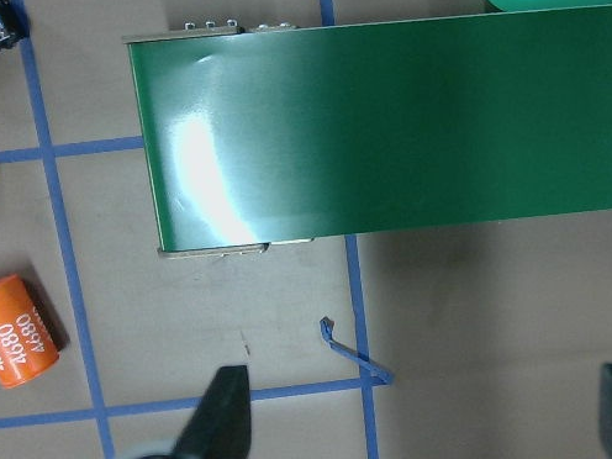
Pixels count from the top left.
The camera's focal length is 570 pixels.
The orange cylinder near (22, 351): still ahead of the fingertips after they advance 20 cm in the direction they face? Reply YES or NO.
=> YES
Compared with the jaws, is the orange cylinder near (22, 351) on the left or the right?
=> left
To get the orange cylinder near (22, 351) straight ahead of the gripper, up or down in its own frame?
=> down
